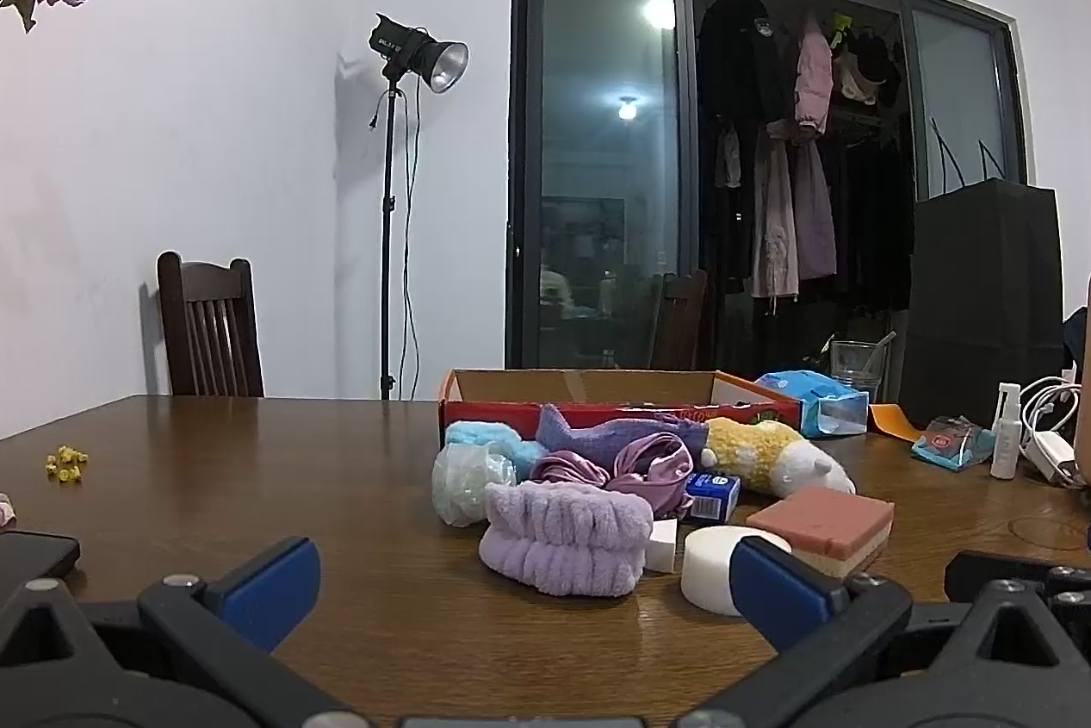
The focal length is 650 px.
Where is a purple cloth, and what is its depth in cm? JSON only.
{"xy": [565, 538], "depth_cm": 33.9}
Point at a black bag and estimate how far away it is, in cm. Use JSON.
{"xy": [986, 308], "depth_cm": 62.1}
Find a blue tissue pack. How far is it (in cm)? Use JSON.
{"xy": [833, 409], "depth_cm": 70.6}
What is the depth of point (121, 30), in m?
0.74
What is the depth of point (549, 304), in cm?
230.3
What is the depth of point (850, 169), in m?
3.17
